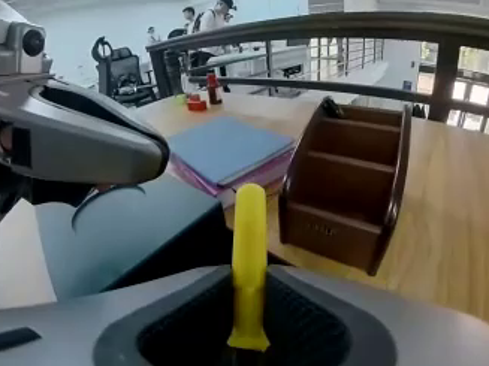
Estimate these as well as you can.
the yellow-handled screwdriver near <248, 260> → the brown wooden container near <347, 177> length (inches): 5.6
the brown wooden container near <347, 177> width estimate (inches): 4.0
closer to camera (the yellow-handled screwdriver near <248, 260> vs the brown wooden container near <347, 177>): yellow-handled screwdriver
